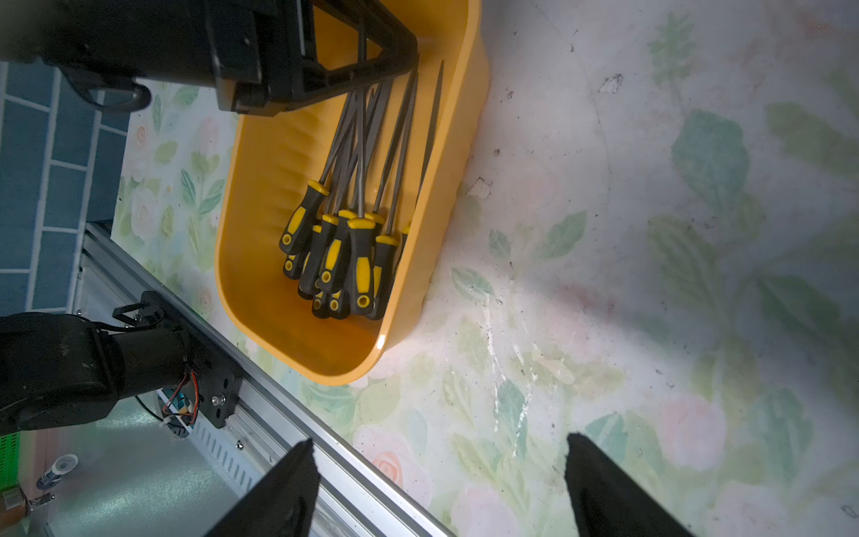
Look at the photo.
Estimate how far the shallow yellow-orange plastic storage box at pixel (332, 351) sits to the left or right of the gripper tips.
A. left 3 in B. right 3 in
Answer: A
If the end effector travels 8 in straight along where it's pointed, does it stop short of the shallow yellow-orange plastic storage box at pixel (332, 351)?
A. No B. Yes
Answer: A
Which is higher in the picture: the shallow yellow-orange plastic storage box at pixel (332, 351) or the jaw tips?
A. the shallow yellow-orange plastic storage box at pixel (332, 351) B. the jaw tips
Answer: A
